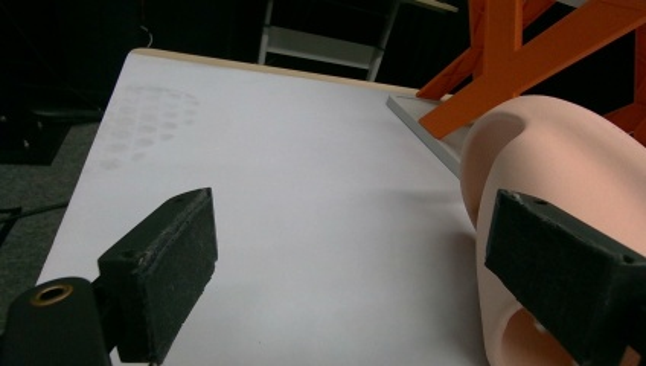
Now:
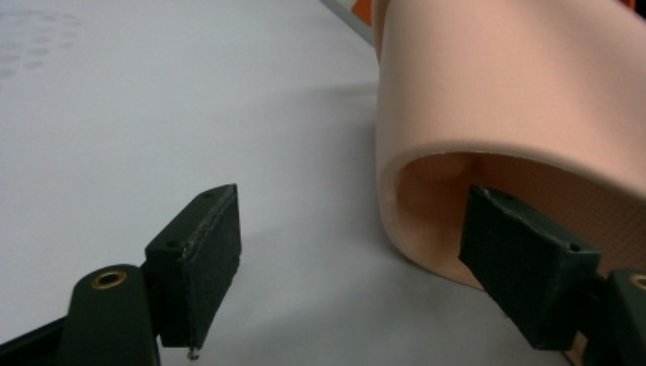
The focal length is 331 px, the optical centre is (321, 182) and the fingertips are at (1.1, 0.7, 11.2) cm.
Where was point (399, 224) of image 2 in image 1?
[501, 353]
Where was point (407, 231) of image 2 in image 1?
[509, 358]
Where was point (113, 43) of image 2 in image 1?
[224, 124]
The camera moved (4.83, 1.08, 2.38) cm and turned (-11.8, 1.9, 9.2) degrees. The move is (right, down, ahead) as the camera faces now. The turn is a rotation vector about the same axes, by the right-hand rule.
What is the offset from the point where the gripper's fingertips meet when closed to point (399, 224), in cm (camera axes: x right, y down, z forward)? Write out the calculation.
In image 1: (501, 353)
Lens distortion: small
With the camera's turn undone = (501, 353) rotated by (11.8, -1.9, -9.2) degrees = (493, 246)
Shift in x = 493 − 399 = 94 px
Pixels from centre = 493 − 321 = 172 px
Depth = (focal length × move right − pixels from centre × move ahead) ÷ shift = (331 × 4.83 − 172 × 2.38) ÷ 94 = (1598.73 − 409.36) ÷ 94 = 1189.37 ÷ 94 = 12.7 cm
Right of the camera = (x − centre x) × depth ÷ focal length = (399 − 321) × 12.7 ÷ 331 = 3.0 cm
Down from the camera = (y − centre y) × depth ÷ focal length = (224 − 182) × 12.7 ÷ 331 = 1.6 cm
From the fingertips = (right, down, depth) − fingertips = (3.0, 1.6, 12.7) − (1.1, 0.7, 11.2) = (1.9, 0.9, 1.5) cm
Would closing now pinch that exact spot? maybe
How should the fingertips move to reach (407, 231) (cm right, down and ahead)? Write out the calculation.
In image 1: (509, 358)
Lens distortion: small
With the camera's turn undone = (509, 358) rotated by (11.8, -1.9, -9.2) degrees = (500, 249)
Shift in x = 500 − 407 = 93 px
Pixels from centre = 500 − 321 = 179 px
Depth = (focal length × move right − pixels from centre × move ahead) ÷ shift = (331 × 4.83 − 179 × 2.38) ÷ 93 = (1598.73 − 426.02) ÷ 93 = 1172.71 ÷ 93 = 12.6 cm
Right of the camera = (x − centre x) × depth ÷ focal length = (407 − 321) × 12.6 ÷ 331 = 3.3 cm
Down from the camera = (y − centre y) × depth ÷ focal length = (231 − 182) × 12.6 ÷ 331 = 1.9 cm
From the fingertips = (right, down, depth) − fingertips = (3.3, 1.9, 12.6) − (1.1, 0.7, 11.2) = (2.2, 1.2, 1.4) cm
Would closing now pinch that exact spot? maybe
